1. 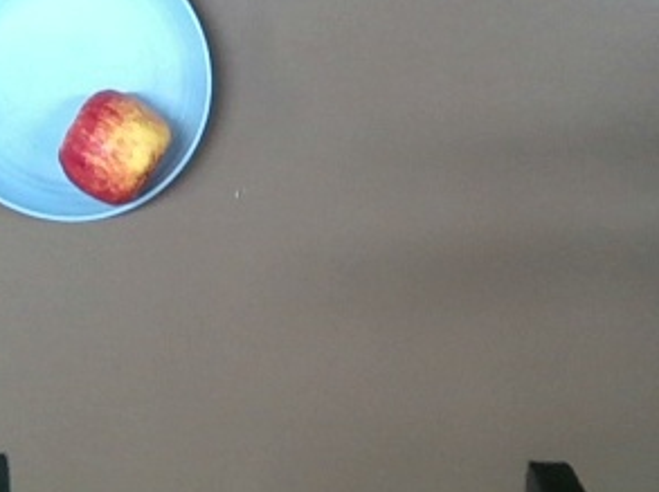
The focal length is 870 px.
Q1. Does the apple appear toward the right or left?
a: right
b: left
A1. b

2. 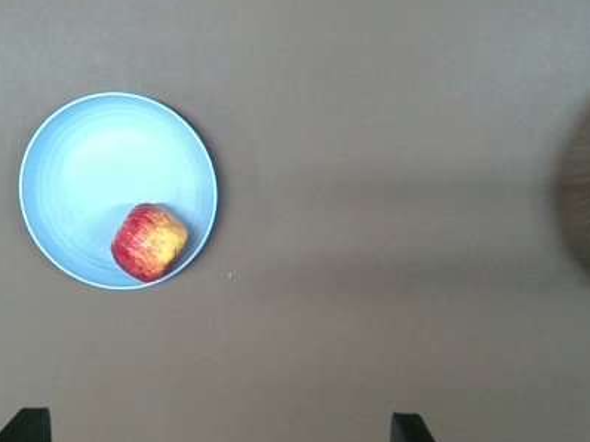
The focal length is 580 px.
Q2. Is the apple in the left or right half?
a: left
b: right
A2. a

